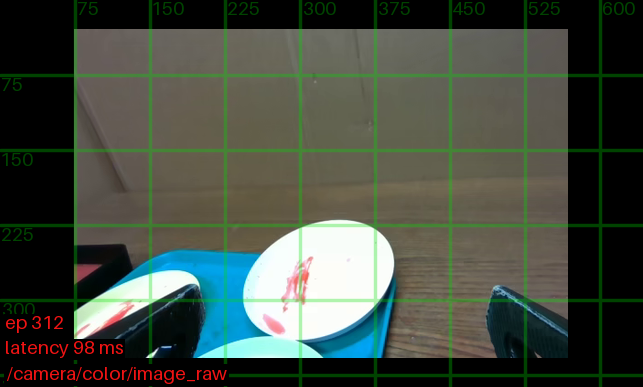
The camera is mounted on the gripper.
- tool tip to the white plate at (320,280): 28.3 cm.
